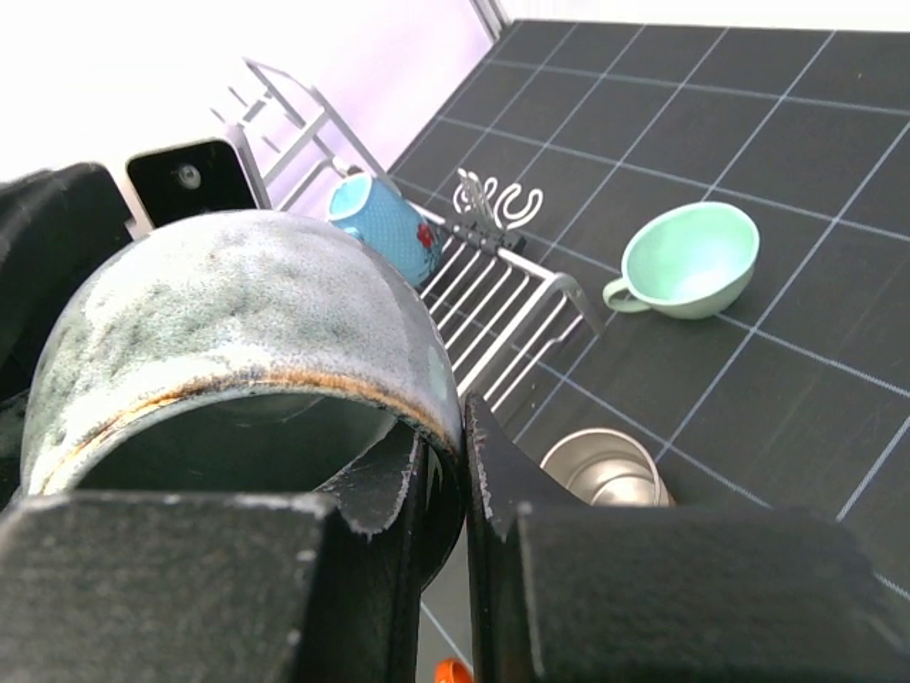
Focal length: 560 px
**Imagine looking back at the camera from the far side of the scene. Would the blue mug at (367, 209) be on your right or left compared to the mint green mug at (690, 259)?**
Right

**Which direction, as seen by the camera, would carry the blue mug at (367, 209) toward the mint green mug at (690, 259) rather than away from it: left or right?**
Right

